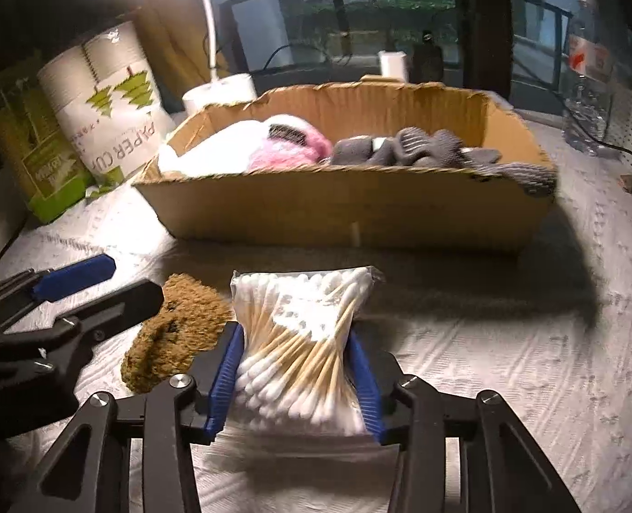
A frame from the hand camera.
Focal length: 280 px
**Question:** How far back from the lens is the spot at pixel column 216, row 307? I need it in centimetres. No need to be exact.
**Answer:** I'd estimate 13cm.

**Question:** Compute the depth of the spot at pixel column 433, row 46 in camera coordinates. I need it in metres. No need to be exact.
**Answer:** Approximately 0.24m.

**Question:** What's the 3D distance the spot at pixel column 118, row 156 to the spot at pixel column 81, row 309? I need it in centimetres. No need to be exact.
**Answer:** Best guess: 29cm.

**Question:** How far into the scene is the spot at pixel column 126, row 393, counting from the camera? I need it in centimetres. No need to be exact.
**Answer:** Depth: 13cm.

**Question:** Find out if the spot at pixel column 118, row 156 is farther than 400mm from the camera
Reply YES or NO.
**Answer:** NO

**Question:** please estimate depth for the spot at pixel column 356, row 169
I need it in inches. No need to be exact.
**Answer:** Somewhere near 5in.

